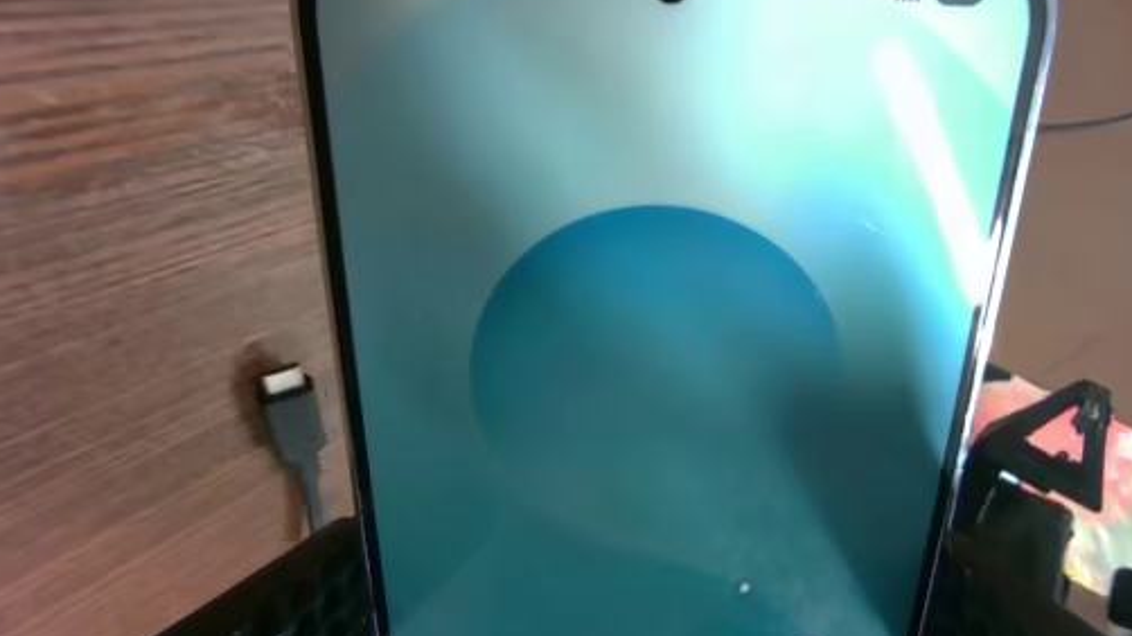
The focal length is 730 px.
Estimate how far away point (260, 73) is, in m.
0.131
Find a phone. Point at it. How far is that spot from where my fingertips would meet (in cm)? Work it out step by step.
Where the fingertips would meet: pixel (642, 559), depth: about 9.5 cm
Phone: pixel (673, 120), depth: about 6.6 cm
Ahead = object depth - fingertip depth = 6.6 - 9.5 = -2.9 cm
Right of the fingertips: about 0.3 cm
Down from the fingertips: about -5.0 cm
Distance = sqrt(ahead^2 + right^2 + down^2) = sqrt((-2.9)^2 + 0.3^2 + (-5.0)^2) = 5.8 cm
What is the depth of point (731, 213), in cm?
6.8
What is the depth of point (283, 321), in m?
0.162
